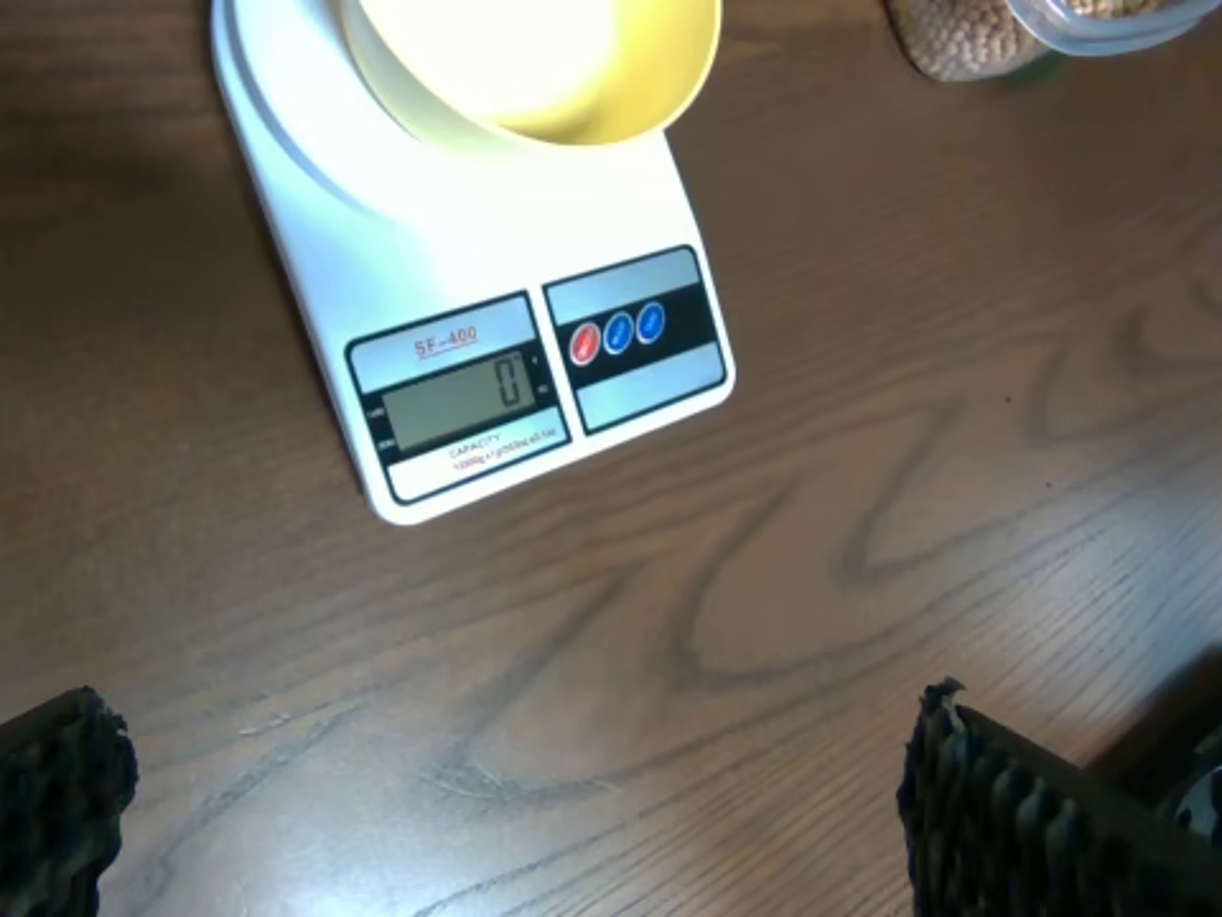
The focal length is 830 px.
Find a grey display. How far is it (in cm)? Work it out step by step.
Location: (479, 393)
Edges: (392, 423), (527, 378)
Apparent span = √((527 − 392)² + (423 − 378)²) = 142 px
Actual span ≈ 5.0 cm
Depth = focal length × actual span ÷ apparent span = 830 × 5.0 ÷ 142 = 29.2 cm
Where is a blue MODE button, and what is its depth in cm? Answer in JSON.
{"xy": [650, 319], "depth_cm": 30.7}
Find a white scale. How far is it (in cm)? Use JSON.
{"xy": [502, 284], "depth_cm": 28.2}
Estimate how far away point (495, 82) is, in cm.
26.7
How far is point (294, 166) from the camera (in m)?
0.257
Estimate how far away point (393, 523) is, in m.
0.267
